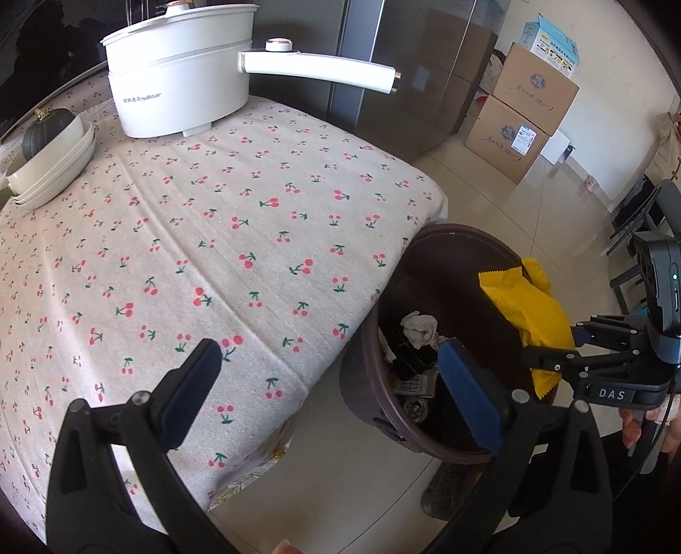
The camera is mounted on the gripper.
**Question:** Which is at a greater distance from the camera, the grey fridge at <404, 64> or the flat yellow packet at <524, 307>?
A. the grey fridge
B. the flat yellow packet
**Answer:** A

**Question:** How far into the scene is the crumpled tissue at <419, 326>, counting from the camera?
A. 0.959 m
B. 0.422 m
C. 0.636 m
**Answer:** B

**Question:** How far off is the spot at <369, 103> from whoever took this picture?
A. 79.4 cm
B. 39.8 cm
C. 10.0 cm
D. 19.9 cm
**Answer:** B

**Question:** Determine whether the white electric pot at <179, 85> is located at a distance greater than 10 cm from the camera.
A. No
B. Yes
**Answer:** B

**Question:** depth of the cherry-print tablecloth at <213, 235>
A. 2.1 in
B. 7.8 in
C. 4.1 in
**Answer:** B

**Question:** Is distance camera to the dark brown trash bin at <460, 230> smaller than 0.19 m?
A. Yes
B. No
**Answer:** B

